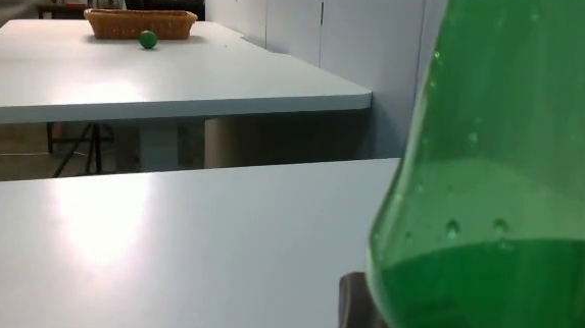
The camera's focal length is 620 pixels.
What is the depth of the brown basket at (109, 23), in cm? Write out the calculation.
Actual size: about 26.8 cm
Opposite edges: (90, 24), (193, 24)
Size in pixels = 193 - 90 = 103 px
Distance from the camera = focal length * actual size / size in pixels = 620 * 26.8 / 103 = 161.3 cm
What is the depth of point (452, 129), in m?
0.082
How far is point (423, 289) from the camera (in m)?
0.083
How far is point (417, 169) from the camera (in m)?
0.088
